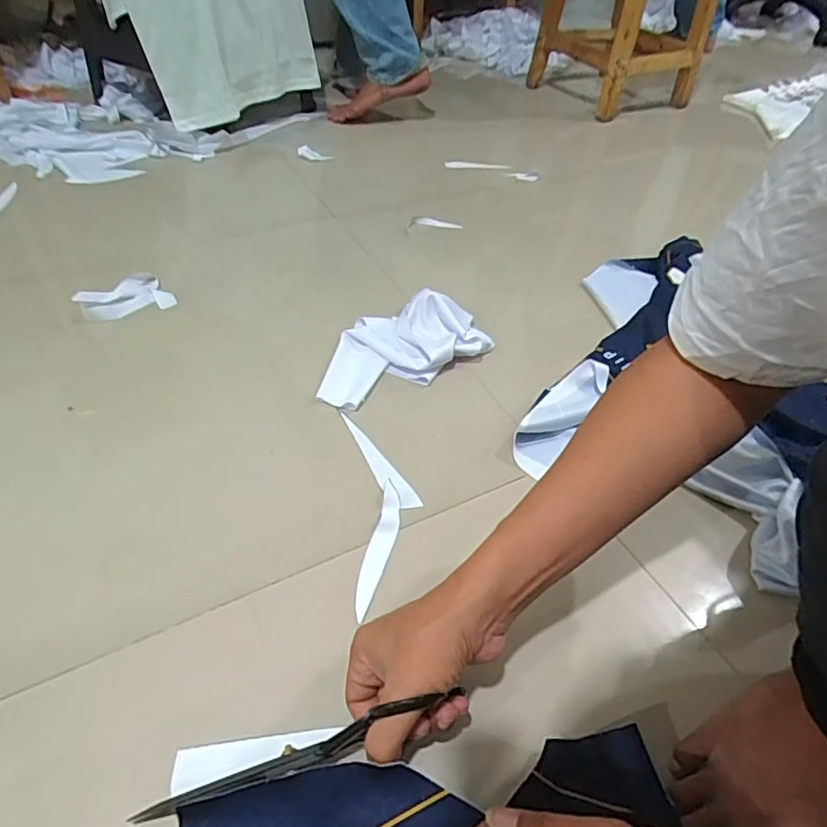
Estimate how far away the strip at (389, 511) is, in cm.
57.0
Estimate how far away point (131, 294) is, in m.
0.749
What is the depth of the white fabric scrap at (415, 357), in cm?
71.6
